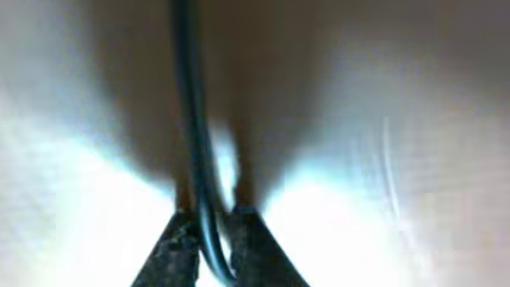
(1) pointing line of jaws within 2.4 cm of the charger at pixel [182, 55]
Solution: No
